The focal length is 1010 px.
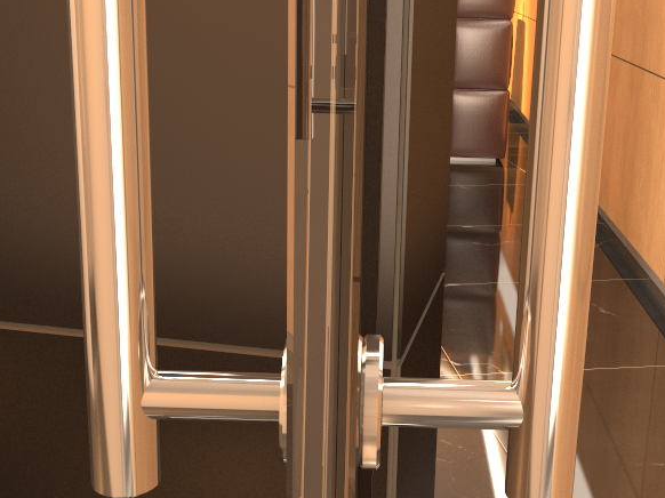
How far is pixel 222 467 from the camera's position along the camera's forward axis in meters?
1.31

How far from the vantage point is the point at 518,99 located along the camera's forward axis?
30.3 feet

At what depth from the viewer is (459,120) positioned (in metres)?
7.13

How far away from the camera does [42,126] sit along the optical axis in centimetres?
124

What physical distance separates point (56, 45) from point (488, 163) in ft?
20.2

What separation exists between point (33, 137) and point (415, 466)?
26.6 inches

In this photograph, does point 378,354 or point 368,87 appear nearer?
point 368,87

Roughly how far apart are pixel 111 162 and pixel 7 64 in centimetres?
97

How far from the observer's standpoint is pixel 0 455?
1.38m

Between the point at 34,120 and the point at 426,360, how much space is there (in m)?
0.63

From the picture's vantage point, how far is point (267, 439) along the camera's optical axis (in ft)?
4.20

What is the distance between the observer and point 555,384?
1.12 feet

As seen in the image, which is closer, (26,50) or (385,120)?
(385,120)

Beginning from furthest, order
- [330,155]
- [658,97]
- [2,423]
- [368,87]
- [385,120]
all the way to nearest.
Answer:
[658,97] > [2,423] > [385,120] > [368,87] > [330,155]

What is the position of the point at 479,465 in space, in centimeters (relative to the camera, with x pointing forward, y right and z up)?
(291, 42, -62)

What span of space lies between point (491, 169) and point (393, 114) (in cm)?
597

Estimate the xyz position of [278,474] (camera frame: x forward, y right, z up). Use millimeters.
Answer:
(1290, -68, -285)

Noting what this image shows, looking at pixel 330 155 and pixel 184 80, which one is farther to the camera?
pixel 184 80

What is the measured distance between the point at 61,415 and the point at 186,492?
19cm

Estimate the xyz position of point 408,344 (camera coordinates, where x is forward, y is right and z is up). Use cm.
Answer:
(129, 10, -12)

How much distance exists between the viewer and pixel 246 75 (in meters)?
1.16

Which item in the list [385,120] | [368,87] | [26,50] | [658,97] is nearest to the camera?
[368,87]

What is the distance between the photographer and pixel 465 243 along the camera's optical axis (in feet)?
16.9
